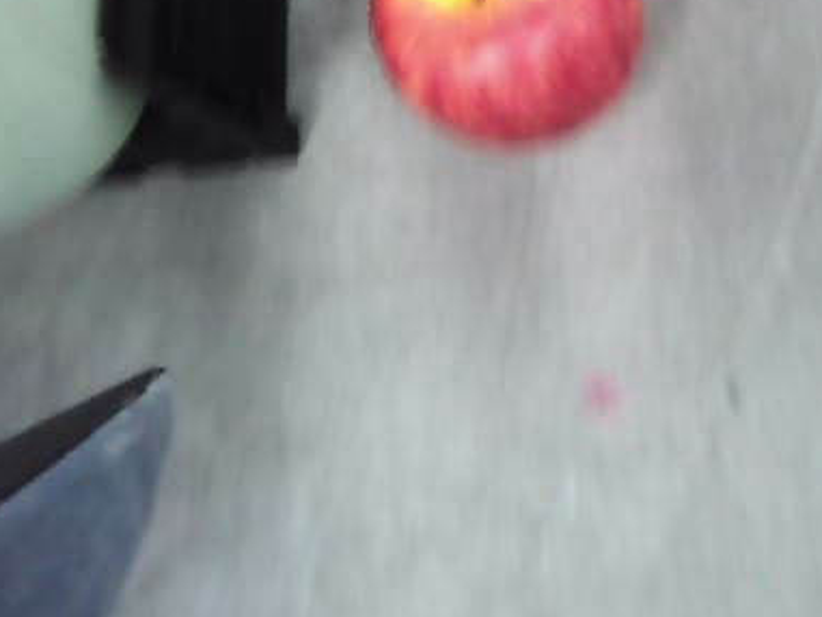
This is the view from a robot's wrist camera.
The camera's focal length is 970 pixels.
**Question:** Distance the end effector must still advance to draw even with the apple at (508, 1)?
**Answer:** About 0.137 metres.

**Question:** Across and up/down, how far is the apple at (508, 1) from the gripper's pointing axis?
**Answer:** 0.003 metres left, then 0.031 metres up.

